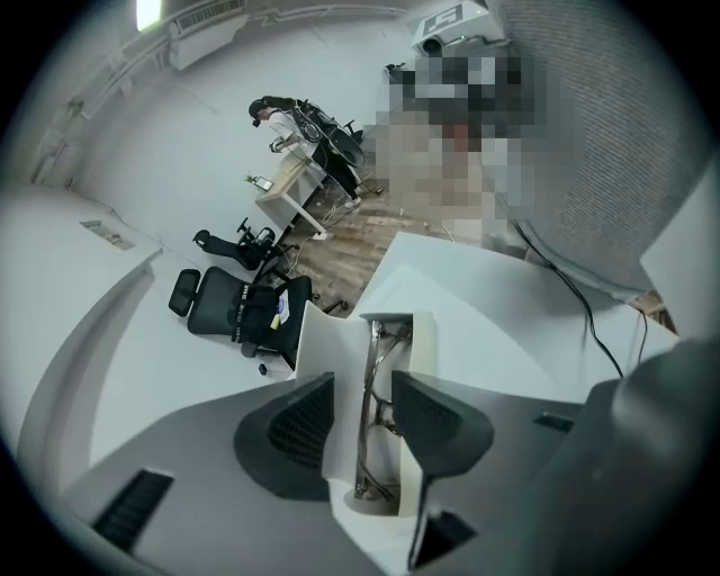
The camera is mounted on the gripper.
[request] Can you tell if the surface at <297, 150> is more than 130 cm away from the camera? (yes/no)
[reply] yes
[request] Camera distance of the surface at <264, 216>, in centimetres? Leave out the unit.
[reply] 244.8
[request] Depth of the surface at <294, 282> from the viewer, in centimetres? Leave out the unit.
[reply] 125.0
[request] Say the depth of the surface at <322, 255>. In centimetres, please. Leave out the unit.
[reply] 203.8
